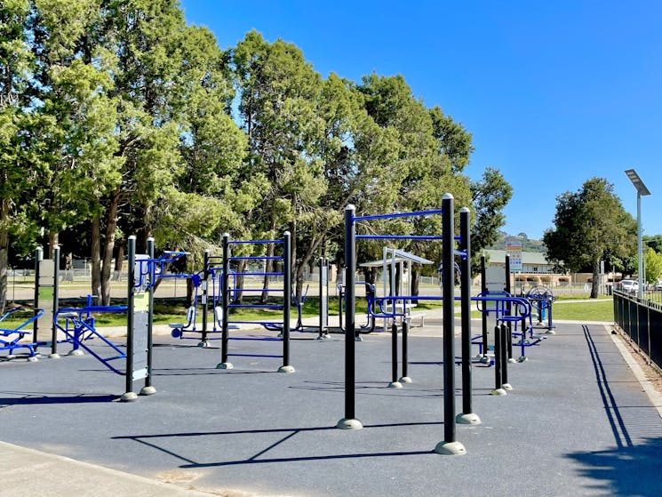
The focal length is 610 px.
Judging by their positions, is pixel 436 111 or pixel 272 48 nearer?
pixel 272 48

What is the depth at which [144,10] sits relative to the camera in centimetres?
2395

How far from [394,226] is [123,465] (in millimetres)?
27867

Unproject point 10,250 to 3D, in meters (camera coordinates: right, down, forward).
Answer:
(-20.45, 0.11, 38.69)

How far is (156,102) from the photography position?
80.7 feet

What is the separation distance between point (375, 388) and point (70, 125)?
51.3 ft

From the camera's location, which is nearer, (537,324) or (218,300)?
(218,300)

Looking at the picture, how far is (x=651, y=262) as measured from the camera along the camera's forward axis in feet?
247

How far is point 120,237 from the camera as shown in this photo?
2900 cm

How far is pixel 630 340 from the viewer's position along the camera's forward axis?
16.7m

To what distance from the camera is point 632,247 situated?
55500 mm

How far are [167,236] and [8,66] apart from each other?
26.0ft

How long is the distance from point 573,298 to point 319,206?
92.4 ft

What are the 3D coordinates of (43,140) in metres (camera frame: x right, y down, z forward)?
(-9.58, -3.59, 20.27)

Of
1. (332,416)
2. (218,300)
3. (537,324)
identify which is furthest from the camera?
(537,324)

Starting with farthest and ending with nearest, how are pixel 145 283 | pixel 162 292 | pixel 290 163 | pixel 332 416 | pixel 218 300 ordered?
1. pixel 162 292
2. pixel 290 163
3. pixel 218 300
4. pixel 145 283
5. pixel 332 416

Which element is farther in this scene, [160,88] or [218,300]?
[160,88]

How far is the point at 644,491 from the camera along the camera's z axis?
16.0 ft

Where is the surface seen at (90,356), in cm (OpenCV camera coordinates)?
(-550, 248, 1387)

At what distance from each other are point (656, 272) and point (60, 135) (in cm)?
7437

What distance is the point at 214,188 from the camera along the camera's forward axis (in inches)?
1025

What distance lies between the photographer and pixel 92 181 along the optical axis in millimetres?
20328

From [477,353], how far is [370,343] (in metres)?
3.64
